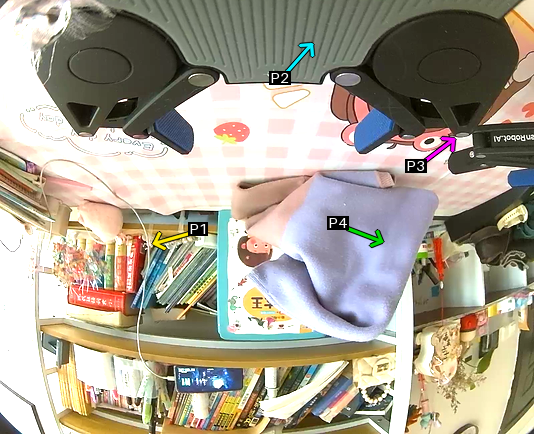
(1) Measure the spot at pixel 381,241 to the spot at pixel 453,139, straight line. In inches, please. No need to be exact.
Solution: 6
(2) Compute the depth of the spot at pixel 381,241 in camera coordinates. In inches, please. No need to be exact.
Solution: 11
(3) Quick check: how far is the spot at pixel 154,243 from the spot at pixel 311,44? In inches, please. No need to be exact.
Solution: 23
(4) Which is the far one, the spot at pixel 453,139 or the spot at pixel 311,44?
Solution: spot at pixel 453,139
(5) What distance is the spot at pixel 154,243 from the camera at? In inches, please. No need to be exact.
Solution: 21
